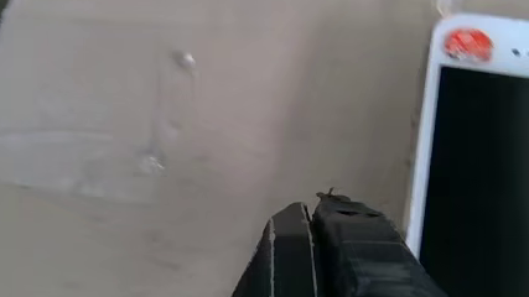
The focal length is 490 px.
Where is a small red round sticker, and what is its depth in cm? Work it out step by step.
Position in the image: (465, 43)
Edge pixels: (444, 42), (492, 46)
Apparent size = √((492 - 444)² + (46 - 42)²) = 48 px
True size ≈ 1.2 cm
Distance = focal length × true size / apparent size = 490 × 1.2 / 48 = 12.2 cm
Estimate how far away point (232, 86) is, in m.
0.133
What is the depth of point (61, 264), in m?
0.113
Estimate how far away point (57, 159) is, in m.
0.125
